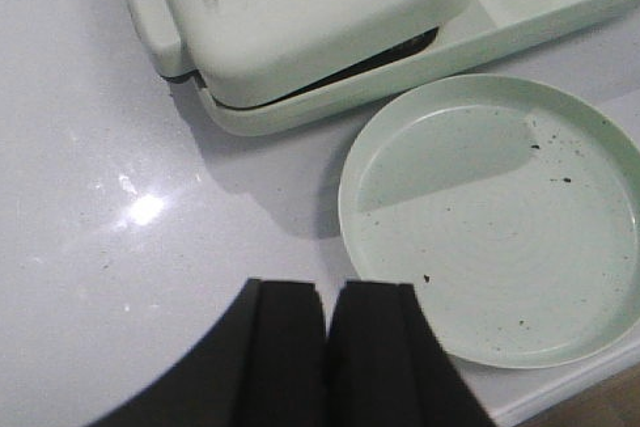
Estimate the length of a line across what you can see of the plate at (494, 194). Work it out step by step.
Actual size ≈ 18.5 cm
Opposite edges: (384, 110), (632, 325)
Size in pixels = sqrt((632 - 384)^2 + (325 - 110)^2) = 328 px
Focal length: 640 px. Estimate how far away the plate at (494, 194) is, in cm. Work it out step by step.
Distance = focal length * actual size / size in pixels = 640 * 18.5 / 328 = 36.1 cm
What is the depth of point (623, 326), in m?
0.342
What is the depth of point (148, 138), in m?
0.423
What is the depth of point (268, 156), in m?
0.415
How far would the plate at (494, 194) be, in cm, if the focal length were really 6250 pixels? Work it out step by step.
Distance = focal length * actual size / size in pixels = 6250 * 18.5 / 328 = 352.5 cm
